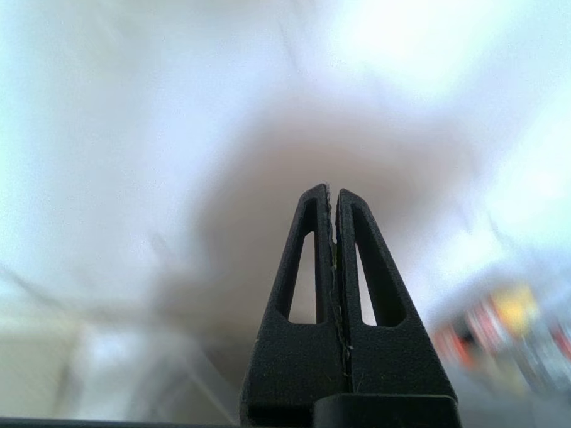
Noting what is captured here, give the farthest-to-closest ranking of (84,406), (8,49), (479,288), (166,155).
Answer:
(479,288) → (84,406) → (166,155) → (8,49)

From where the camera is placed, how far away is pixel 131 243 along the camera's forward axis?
0.425 m

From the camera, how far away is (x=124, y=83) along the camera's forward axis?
316 mm

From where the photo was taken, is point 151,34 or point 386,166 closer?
point 151,34

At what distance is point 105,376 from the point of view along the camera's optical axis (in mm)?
500

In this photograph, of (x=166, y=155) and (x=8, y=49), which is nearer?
(x=8, y=49)

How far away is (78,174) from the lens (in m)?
0.357

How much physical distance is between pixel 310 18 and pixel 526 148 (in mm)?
326

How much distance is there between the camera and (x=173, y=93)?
1.085 feet

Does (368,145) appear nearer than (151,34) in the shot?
No

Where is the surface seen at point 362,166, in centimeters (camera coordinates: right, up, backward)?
(8.3, 5.0, -43.9)

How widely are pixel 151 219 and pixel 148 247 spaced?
0.041 metres

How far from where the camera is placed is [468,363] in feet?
2.387

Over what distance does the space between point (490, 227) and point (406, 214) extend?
0.163 metres

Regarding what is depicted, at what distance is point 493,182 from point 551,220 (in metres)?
0.182

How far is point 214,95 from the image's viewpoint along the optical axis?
0.341 m

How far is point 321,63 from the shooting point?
0.346 metres

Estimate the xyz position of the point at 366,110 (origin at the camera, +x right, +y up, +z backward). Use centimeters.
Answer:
(7.7, 9.8, -39.0)

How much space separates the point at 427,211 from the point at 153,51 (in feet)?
1.222

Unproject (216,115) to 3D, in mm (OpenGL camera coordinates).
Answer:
(-59, 84, -354)

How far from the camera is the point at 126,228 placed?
1.342ft

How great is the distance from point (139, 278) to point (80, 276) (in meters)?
0.060

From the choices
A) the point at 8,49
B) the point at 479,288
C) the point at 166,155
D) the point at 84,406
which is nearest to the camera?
the point at 8,49
